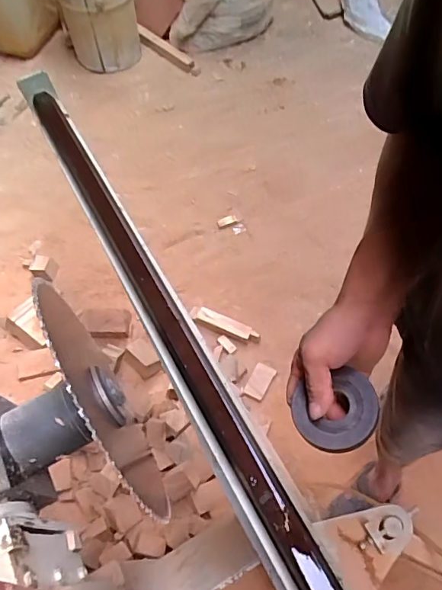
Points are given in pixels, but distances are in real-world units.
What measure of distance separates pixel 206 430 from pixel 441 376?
318mm

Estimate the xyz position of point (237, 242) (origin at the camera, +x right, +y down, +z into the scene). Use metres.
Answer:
(0.058, -0.177, 1.583)

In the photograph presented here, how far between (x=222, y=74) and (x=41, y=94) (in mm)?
994

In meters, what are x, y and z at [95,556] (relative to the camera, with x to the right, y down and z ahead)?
(-0.273, 0.574, 1.067)

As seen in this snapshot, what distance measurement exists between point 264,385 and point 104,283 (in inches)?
23.32

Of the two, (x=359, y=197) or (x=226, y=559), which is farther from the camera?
(x=359, y=197)

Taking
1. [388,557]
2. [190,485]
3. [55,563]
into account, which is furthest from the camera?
[190,485]

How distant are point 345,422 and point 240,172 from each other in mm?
1290

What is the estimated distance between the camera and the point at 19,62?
191.7cm

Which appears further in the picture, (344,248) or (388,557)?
(344,248)

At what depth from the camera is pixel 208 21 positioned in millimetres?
1607

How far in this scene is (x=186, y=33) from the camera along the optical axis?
5.531ft

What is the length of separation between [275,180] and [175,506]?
1036 millimetres

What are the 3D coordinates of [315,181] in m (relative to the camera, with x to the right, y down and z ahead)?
(0.333, -0.400, 1.638)

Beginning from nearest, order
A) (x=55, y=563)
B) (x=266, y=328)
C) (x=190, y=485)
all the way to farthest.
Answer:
1. (x=55, y=563)
2. (x=190, y=485)
3. (x=266, y=328)

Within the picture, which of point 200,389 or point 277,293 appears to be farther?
point 277,293

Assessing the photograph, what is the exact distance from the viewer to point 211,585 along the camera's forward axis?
744 millimetres

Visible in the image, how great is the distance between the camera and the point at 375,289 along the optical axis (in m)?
0.450

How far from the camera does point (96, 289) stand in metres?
1.514

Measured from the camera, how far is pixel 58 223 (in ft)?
5.384

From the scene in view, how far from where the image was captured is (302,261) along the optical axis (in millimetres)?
1560

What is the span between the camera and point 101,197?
81.9cm

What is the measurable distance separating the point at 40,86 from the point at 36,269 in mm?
701
